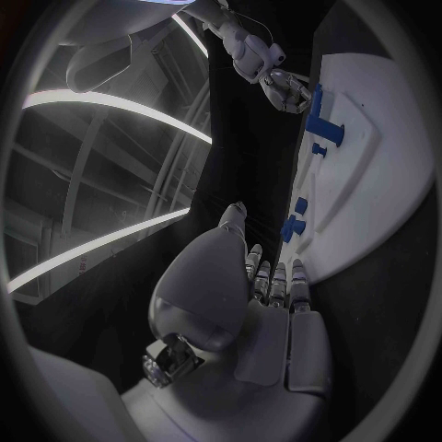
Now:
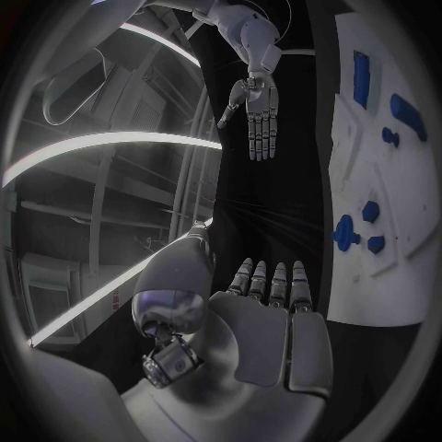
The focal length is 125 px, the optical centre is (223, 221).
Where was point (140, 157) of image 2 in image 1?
[131, 128]
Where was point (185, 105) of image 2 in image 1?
[186, 90]
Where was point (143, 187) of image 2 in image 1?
[128, 158]
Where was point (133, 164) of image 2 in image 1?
[123, 133]
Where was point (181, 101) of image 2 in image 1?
[183, 86]
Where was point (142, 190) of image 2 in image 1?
[126, 161]
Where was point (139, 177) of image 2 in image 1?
[126, 147]
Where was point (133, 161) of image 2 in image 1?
[123, 130]
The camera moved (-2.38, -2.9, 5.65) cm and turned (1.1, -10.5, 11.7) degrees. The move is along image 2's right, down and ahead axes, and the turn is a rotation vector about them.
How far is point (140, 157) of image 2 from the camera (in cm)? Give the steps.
Match in image 1: (131, 128)
Lens distortion: too large to triangulate
Depth by eye: about 167.7 cm
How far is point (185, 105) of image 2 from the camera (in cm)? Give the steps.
Match in image 1: (186, 90)
Lens distortion: too large to triangulate
Depth by eye: about 230.9 cm
